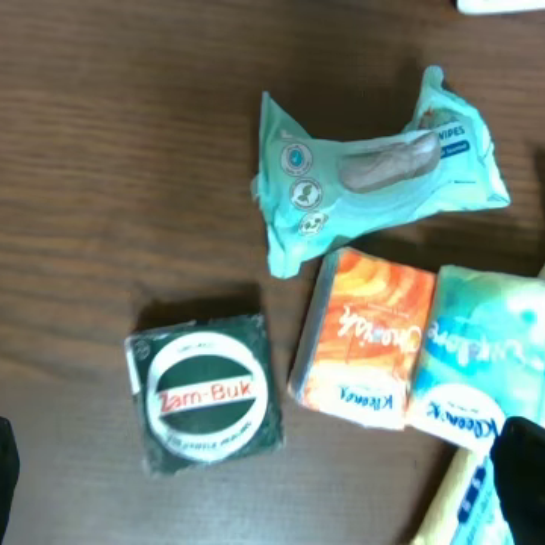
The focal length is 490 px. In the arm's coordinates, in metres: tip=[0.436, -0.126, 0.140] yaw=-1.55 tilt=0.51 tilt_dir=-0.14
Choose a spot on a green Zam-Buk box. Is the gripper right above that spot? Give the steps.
Green Zam-Buk box: pixel (205, 392)
Spot straight below the gripper: (223, 362)
Error right in the image ≈ -0.008 m
Error up in the image ≈ -0.013 m
Image right, in the arm's axes = (cos(yaw), sin(yaw)) = (cos(-1.55), sin(-1.55)) = (0.021, -1.000)
Image up, in the arm's axes = (-sin(yaw), cos(yaw)) = (1.000, 0.021)
Move = error right × image right + error up × image up = -0.008 × (0.021, -1.000) + (-0.013) × (1.000, 0.021) = (-0.013, 0.008) m
Goal = tip + move = (0.436, -0.126) + (-0.013, 0.008) = (0.423, -0.118) m
Length of the move = √((-0.013)² + 0.008²) = 0.015 m
Lined up (within 0.02 m)? 0.015 < 0.02, so yes
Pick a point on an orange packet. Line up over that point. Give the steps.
Orange packet: pixel (370, 309)
Spot straight below the gripper: (223, 362)
Error right in the image ≈ 0.065 m
Error up in the image ≈ 0.025 m
Image right, in the arm's axes = (cos(yaw), sin(yaw)) = (cos(-1.55), sin(-1.55)) = (0.021, -1.000)
Image up, in the arm's axes = (-sin(yaw), cos(yaw)) = (1.000, 0.021)
Move = error right × image right + error up × image up = 0.065 × (0.021, -1.000) + 0.025 × (1.000, 0.021) = (0.026, -0.064) m
Goal = tip + move = (0.436, -0.126) + (0.026, -0.064) = (0.462, -0.190) m
Length of the move = √(0.026² + (-0.064)²) = 0.069 m
Lined up to begin with (within 0.02 m)? 0.069 ≥ 0.02, so no
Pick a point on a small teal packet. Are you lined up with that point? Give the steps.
Small teal packet: pixel (339, 189)
Spot straight below the gripper: (223, 362)
Error right in the image ≈ 0.048 m
Error up in the image ≈ 0.075 m
Image right, in the arm's axes = (cos(yaw), sin(yaw)) = (cos(-1.55), sin(-1.55)) = (0.021, -1.000)
Image up, in the arm's axes = (-sin(yaw), cos(yaw)) = (1.000, 0.021)
Move = error right × image right + error up × image up = 0.048 × (0.021, -1.000) + 0.075 × (1.000, 0.021) = (0.076, -0.046) m
Goal = tip + move = (0.436, -0.126) + (0.076, -0.046) = (0.512, -0.172) m
Length of the move = √(0.076² + (-0.046)²) = 0.089 m
Lined up (within 0.02 m)? 0.089 ≥ 0.02, so no
